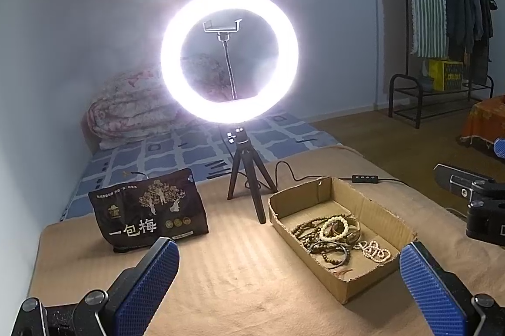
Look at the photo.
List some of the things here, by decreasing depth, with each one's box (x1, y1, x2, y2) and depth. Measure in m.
- yellow box: [429, 59, 464, 91]; 1.933 m
- cardboard box: [269, 178, 416, 304]; 0.570 m
- black snack bag: [88, 168, 209, 252]; 0.474 m
- beaded bracelet: [353, 240, 392, 264]; 0.456 m

